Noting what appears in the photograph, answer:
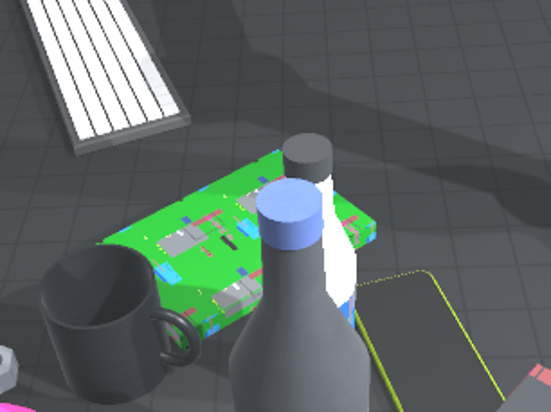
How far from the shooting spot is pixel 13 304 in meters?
0.773

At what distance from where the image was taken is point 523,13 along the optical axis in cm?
109.4

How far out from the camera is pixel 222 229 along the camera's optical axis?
804 mm

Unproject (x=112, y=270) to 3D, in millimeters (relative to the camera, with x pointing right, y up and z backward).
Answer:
(-132, -53, -708)

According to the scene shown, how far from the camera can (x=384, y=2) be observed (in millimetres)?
1137

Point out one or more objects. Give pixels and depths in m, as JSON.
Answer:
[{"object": "bottle", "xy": [301, 400], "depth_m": 0.439}, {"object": "phone", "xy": [424, 357], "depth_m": 0.695}]

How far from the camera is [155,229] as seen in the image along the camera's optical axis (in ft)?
2.655

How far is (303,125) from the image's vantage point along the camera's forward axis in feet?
3.123

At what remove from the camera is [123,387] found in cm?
67.2

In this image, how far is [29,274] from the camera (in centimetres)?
80.2
